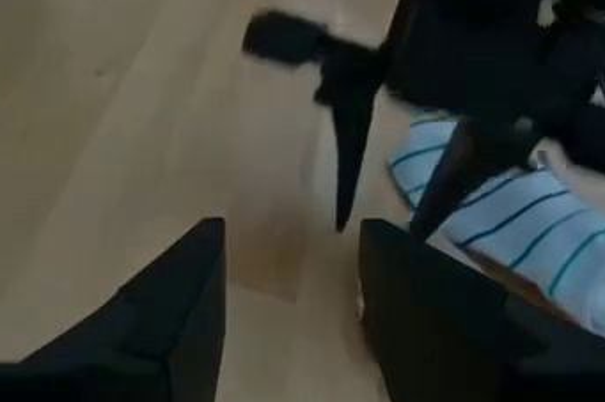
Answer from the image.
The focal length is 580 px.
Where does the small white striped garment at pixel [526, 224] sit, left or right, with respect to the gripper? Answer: right
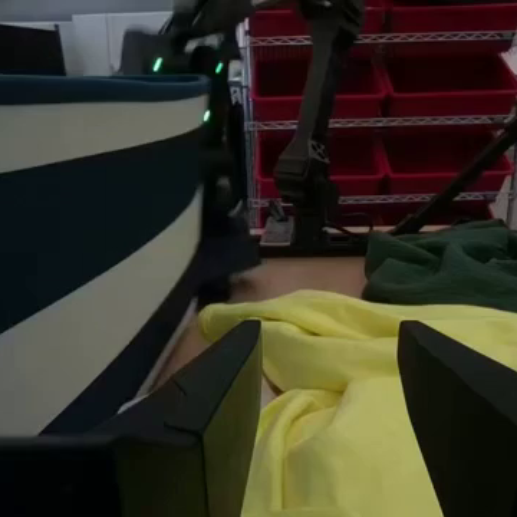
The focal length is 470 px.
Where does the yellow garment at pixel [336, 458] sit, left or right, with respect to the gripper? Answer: right
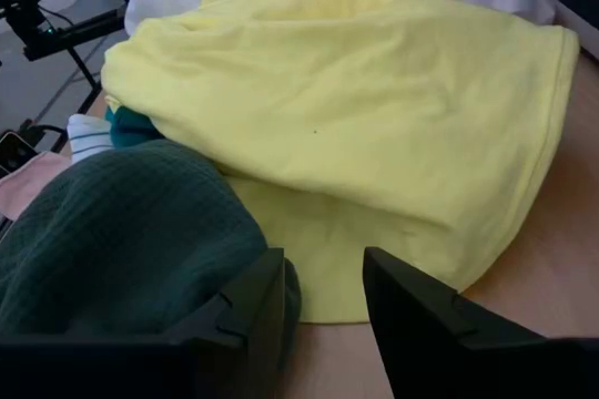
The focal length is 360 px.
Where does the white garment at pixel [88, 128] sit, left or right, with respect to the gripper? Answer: left
